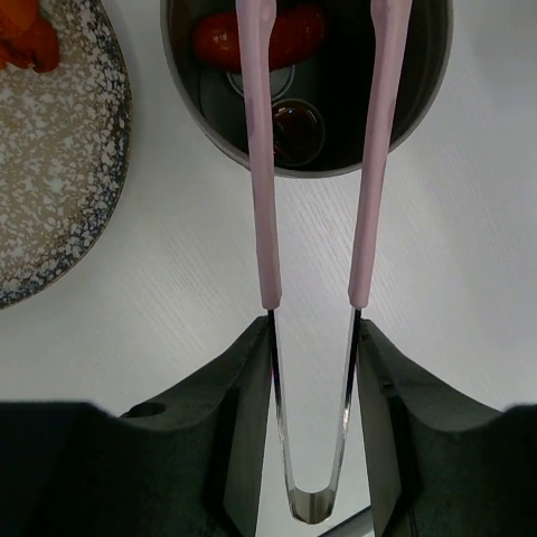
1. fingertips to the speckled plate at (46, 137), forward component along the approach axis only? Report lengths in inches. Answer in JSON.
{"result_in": 6.2}
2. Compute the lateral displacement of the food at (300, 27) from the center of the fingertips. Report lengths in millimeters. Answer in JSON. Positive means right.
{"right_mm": -11}
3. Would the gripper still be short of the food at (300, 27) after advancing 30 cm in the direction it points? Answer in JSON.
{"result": false}
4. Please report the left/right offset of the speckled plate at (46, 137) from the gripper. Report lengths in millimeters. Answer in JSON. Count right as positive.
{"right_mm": -173}
